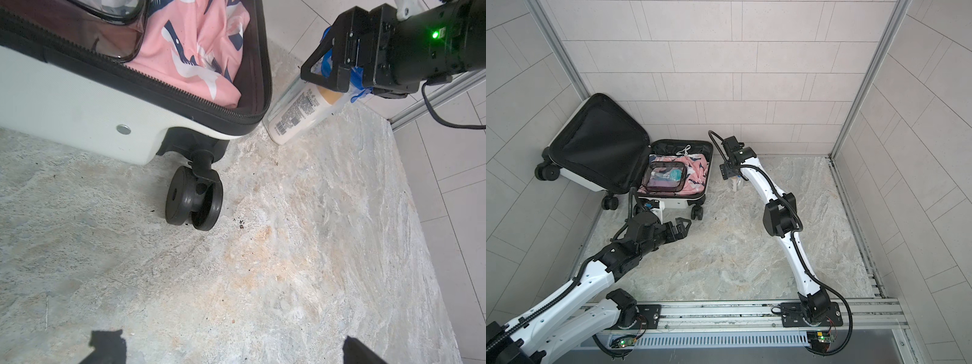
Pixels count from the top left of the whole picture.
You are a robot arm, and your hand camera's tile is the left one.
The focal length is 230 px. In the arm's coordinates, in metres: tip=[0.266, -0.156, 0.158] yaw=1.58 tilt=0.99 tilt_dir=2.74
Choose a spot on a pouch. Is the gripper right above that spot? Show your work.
Pouch: at (116, 28)
Spot straight below the gripper: (147, 332)
Offset right in the picture ≈ -0.077 m
Offset up in the picture ≈ 0.231 m
Picture right, in the arm's axes = (cos(yaw), sin(yaw)) = (cos(1.58), sin(1.58)) = (-0.009, 1.000)
Picture up, in the arm's axes = (-sin(yaw), cos(yaw)) = (-1.000, -0.009)
Move = offset right × picture right + offset up × picture up = -0.077 × (-0.009, 1.000) + 0.231 × (-1.000, -0.009) = (-0.230, -0.079) m
New position = tip + move = (0.266, -0.156) + (-0.230, -0.079) = (0.036, -0.235) m
Length of the move = √((-0.230)² + (-0.079)²) = 0.243 m
Lined up (within 0.02 m)? 0.243 ≥ 0.02, so no
